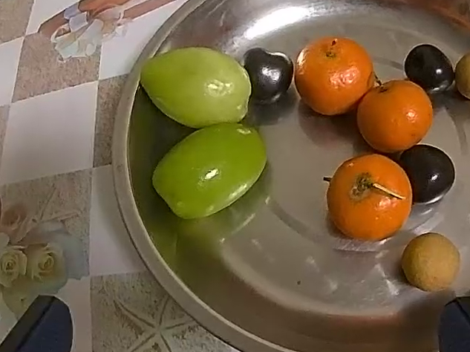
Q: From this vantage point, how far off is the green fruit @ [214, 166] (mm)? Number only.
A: 195
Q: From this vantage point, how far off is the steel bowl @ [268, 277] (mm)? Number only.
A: 199
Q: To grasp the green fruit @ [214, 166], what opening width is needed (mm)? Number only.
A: 35
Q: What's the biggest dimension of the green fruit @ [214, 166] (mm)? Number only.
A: 51
